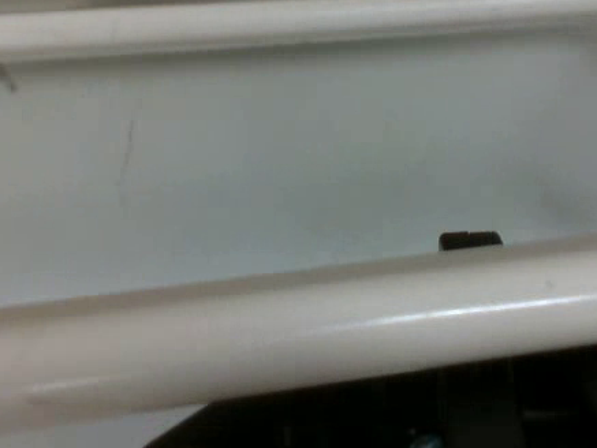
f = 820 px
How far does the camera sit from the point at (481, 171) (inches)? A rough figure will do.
From the viewpoint of this photo, the point at (481, 171) is 11 inches away.
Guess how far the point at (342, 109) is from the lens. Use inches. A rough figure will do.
Looking through the camera, the point at (342, 109) is about 11 inches away.
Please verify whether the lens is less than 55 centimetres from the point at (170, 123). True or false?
true
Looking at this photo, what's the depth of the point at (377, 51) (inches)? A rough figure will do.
The range from the camera to the point at (377, 51) is 11 inches.
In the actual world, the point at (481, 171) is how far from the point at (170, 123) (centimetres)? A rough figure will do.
The vector from the point at (481, 171) to the point at (170, 123) has a length of 11 centimetres.
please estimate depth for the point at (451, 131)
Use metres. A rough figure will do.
The point at (451, 131) appears at a camera distance of 0.29 metres.
